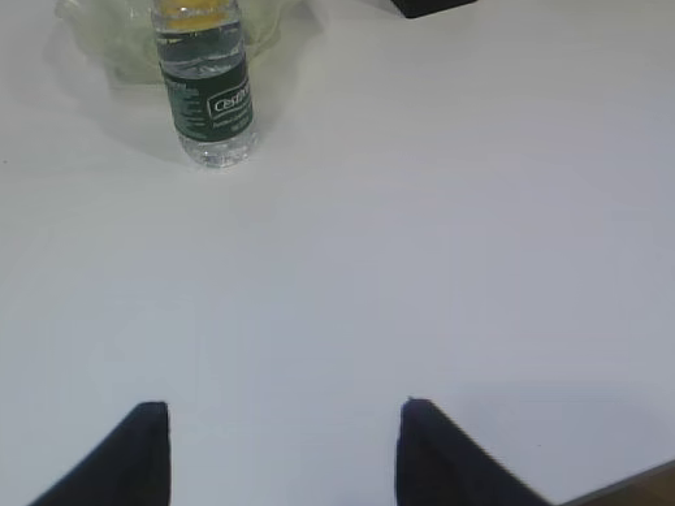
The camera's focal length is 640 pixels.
The bottle seen at <197, 20> has a depth from the camera of 40.0 cm.
For the fingers to point right at the bottle seen at <197, 20>, the wrist-cam view says move up.
Relative to the end effector, the bottle seen at <197, 20> falls on the left.
